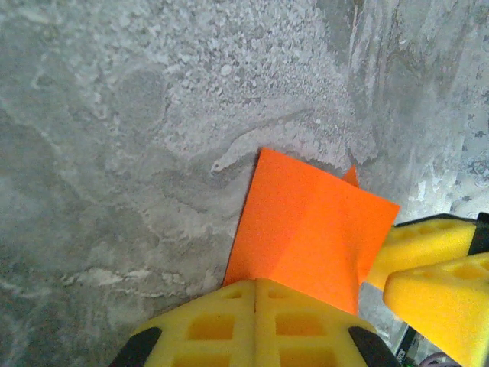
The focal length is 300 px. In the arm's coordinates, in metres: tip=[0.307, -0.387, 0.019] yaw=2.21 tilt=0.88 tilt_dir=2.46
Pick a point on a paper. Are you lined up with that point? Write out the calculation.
Paper: at (310, 226)
Going straight down, the gripper lands at: (243, 292)
Gap right in the image ≈ 0.029 m
Gap up in the image ≈ 0.015 m
Image right, in the arm's axes = (cos(yaw), sin(yaw)) = (cos(2.21), sin(2.21)) = (-0.597, 0.803)
Image up, in the arm's axes = (-sin(yaw), cos(yaw)) = (-0.803, -0.597)
Move = gap right * image right + gap up * image up = 0.029 * (-0.597, 0.803) + 0.015 * (-0.803, -0.597) = (-0.029, 0.014) m
Goal = tip + move = (0.307, -0.387) + (-0.029, 0.014) = (0.278, -0.373) m
Distance to move = sqrt((-0.029)^2 + 0.014^2) = 0.032 m
Lined up (within 0.02 m)? 0.032 >= 0.02, so no
